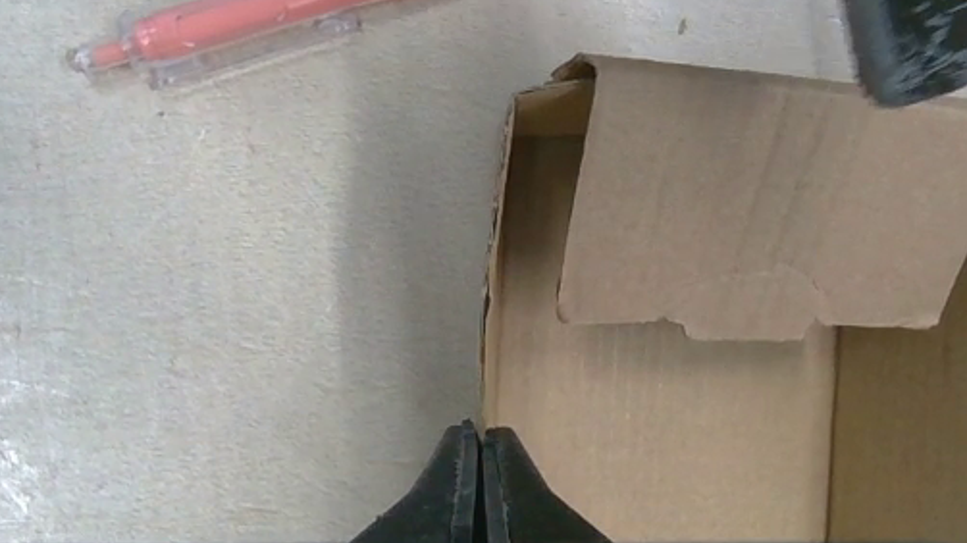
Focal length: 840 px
Input: Is more or less of the box near (752,222) found on the photo's left half than on its right half?
Output: Less.
Input: Moving the box near (752,222) which way, right or left, would make it more off-centre in the picture?
Output: Right.
